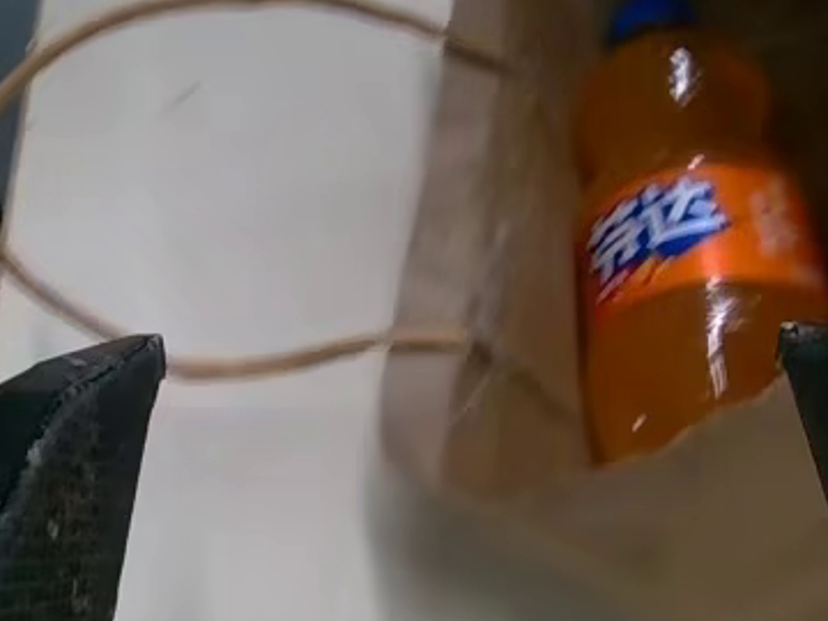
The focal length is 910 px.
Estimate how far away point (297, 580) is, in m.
0.194
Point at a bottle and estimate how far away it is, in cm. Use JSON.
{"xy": [698, 249], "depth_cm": 21.4}
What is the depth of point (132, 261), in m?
0.234
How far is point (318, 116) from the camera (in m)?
0.268
